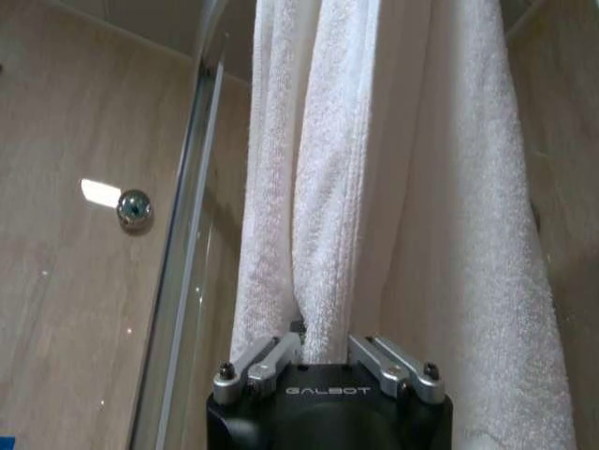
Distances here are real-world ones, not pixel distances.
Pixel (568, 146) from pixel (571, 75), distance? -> Straight-line distance, pixel (568, 146) to pixel (571, 75): 147 millimeters.
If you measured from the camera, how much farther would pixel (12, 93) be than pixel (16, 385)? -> The additional distance from the camera to pixel (12, 93), beyond pixel (16, 385), is 135 millimeters.
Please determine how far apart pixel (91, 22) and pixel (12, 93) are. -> The real-world distance between pixel (91, 22) and pixel (12, 93) is approximately 282 millimeters.
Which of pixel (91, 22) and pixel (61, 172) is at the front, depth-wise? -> Between pixel (91, 22) and pixel (61, 172), the one that comes first in depth is pixel (61, 172).
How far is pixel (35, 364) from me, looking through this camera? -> Pixel (35, 364) has a depth from the camera of 707 millimeters.
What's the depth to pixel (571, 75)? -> Seen from the camera, pixel (571, 75) lies at a depth of 790 millimeters.
